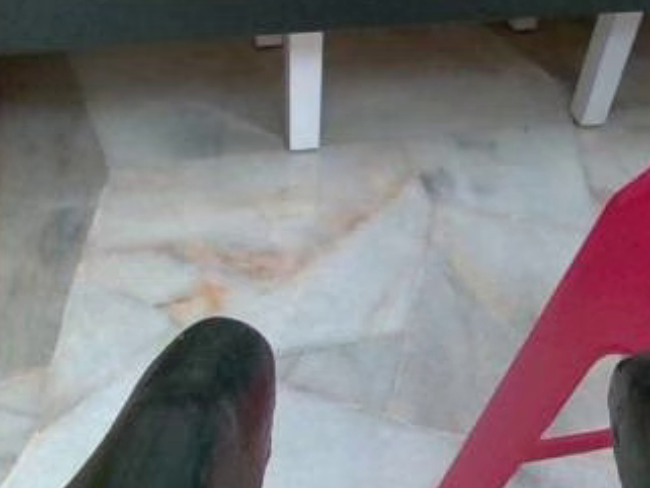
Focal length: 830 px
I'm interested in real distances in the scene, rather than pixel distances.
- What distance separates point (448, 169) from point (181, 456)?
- It's about 39.3 inches.
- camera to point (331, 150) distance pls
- Somewhere near 41.6 inches.
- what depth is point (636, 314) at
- Depth: 13.8 inches.
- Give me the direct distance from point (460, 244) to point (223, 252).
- Straight line: 10.6 inches.
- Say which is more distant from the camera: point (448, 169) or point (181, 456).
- Point (448, 169), it's more distant.
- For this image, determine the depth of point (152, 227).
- It's roughly 37.2 inches from the lens.
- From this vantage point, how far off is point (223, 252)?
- It's about 36.4 inches away.
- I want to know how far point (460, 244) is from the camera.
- Around 37.5 inches.
